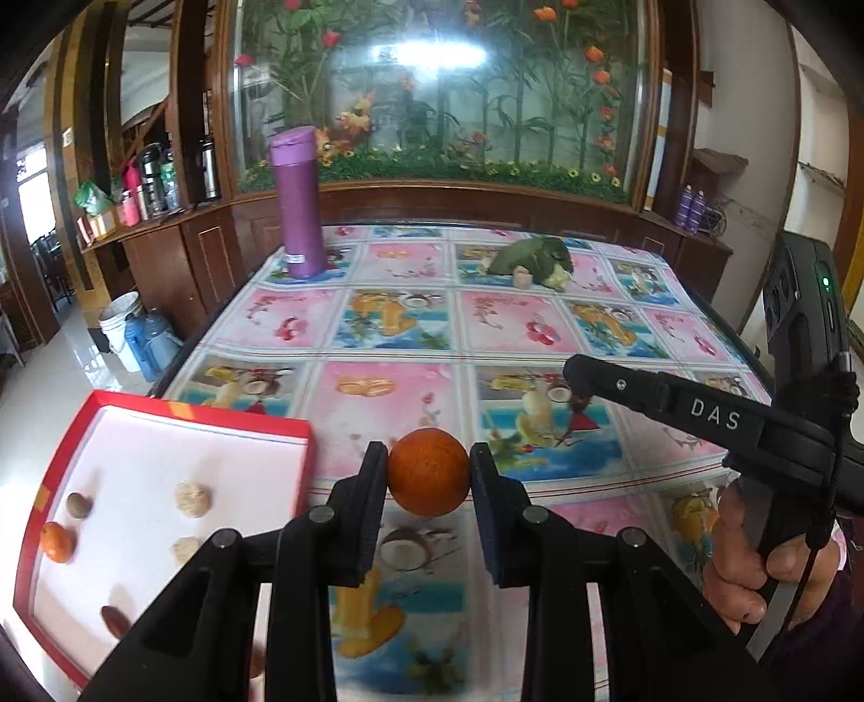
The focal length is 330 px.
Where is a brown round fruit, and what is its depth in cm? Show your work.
Position in the image: (427, 466)
Opposite edges: (428, 427), (428, 517)
Size in pixels = 517 - 427 = 90 px
Actual size ~ 3.1 cm
Depth = focal length * actual size / size in pixels = 330 * 3.1 / 90 = 11.4 cm
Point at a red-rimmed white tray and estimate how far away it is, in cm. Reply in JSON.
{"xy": [265, 471], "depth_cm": 21.4}
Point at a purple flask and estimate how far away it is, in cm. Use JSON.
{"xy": [292, 149], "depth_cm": 33.2}
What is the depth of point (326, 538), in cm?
6.7
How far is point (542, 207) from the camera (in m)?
1.173
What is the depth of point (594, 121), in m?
1.003
